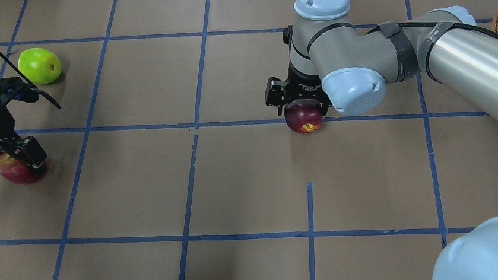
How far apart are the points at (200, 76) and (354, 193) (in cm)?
43.5
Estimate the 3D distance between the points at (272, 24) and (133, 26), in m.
0.342
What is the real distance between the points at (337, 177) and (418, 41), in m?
0.366
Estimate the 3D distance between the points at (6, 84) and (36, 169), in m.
0.173
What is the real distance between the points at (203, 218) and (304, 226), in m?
0.198
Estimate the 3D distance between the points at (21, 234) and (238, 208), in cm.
43.2
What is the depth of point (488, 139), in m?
0.843
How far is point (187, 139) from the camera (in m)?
0.882
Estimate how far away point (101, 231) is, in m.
0.806
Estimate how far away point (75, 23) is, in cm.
103.4
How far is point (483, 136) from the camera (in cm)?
84.6
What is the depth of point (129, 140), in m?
0.890
